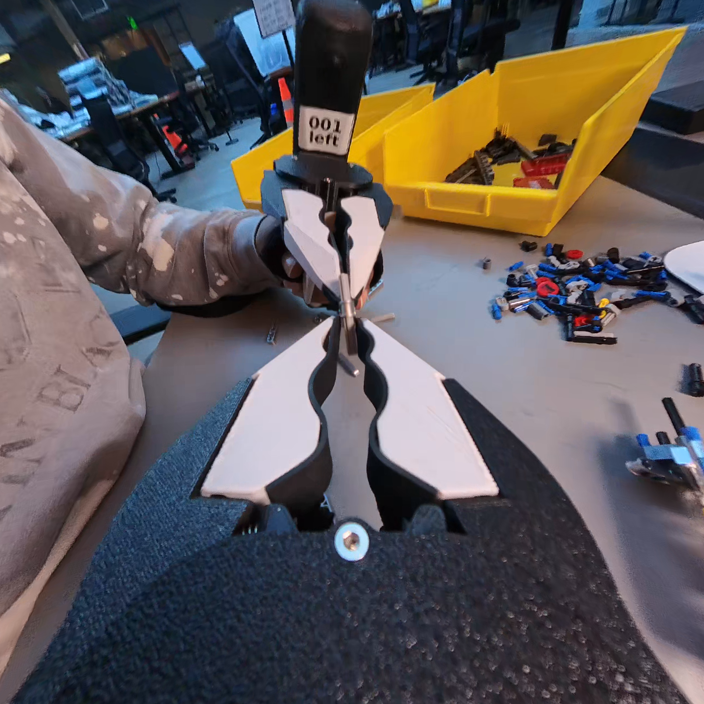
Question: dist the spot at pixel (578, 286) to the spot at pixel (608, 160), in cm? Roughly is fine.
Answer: My estimate is 24 centimetres.

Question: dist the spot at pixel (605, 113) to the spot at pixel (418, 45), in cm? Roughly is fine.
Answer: My estimate is 445 centimetres.

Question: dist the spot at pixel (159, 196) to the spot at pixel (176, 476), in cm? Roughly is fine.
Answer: My estimate is 433 centimetres.

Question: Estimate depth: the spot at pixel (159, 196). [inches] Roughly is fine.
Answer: It's about 133 inches away.

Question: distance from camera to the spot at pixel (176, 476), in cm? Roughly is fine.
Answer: The camera is 7 centimetres from the spot at pixel (176, 476).

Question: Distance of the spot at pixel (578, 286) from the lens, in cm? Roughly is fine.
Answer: The camera is 25 centimetres from the spot at pixel (578, 286).

